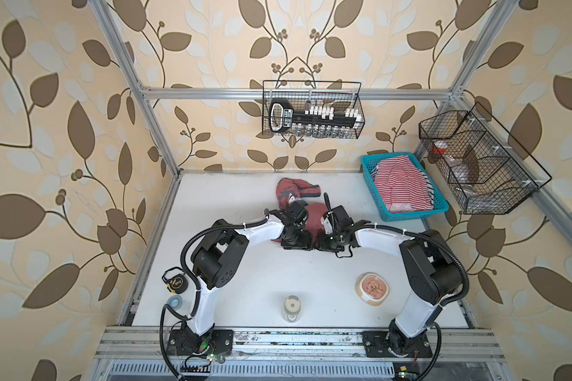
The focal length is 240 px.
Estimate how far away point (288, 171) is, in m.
1.272
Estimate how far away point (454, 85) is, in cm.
90.3
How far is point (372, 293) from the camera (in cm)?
82.8
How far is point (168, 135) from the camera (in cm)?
110.4
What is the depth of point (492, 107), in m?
0.784
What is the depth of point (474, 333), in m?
0.788
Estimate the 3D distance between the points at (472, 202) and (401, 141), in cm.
53.4
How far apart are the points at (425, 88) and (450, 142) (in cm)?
22.9
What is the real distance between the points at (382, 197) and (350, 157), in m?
0.249
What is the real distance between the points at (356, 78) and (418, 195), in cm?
55.8
